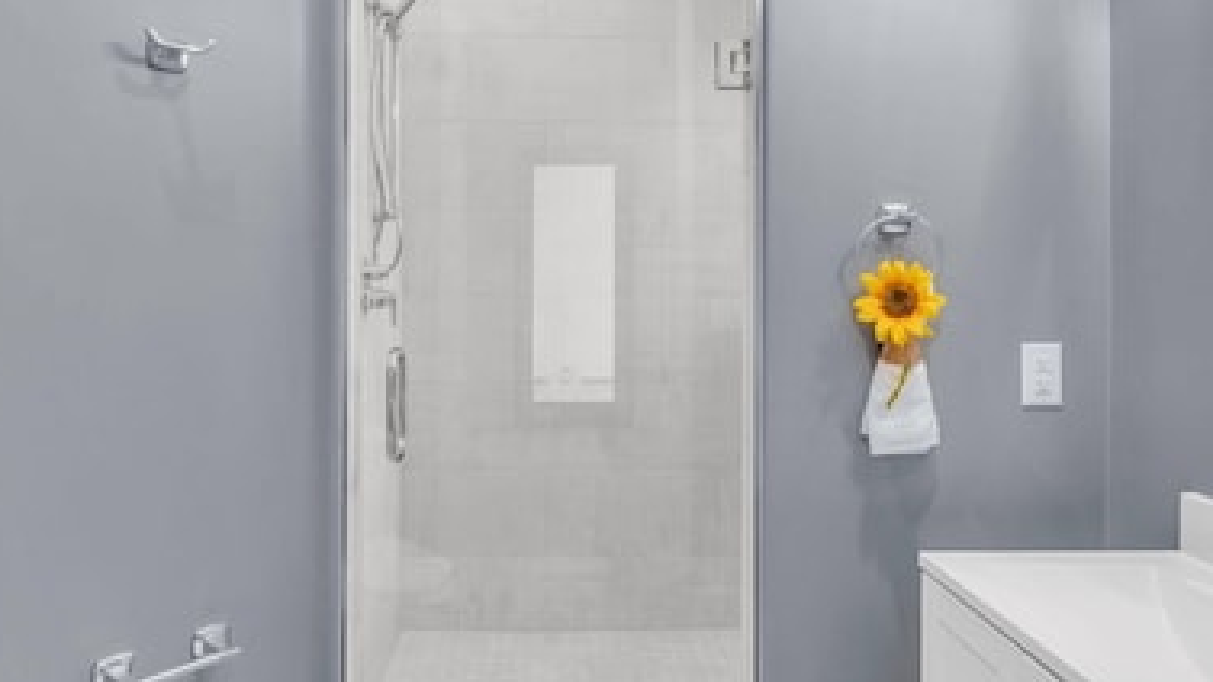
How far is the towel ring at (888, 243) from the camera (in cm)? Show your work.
Edges: (839, 273), (941, 247)
Real size ≈ 21.3 cm
Size in the image = √((941 - 839)² + (273 - 247)²) = 105 px
Focal length ≈ 1050 px
Distance from the camera = focal length × real size / size in the image = 1050 × 21.3 / 105 = 213.0 cm
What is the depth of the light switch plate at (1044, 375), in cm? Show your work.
Edges: (1041, 341), (1041, 408)
Real size ≈ 13.6 cm
Size in the image = 408 - 341 = 67 px
Distance from the camera = focal length × real size / size in the image = 1050 × 13.6 / 67 = 213.1 cm
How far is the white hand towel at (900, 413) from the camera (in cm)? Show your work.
Edges: (899, 363), (899, 456)
Real size ≈ 18.3 cm
Size in the image = 456 - 363 = 93 px
Distance from the camera = focal length × real size / size in the image = 1050 × 18.3 / 93 = 206.6 cm
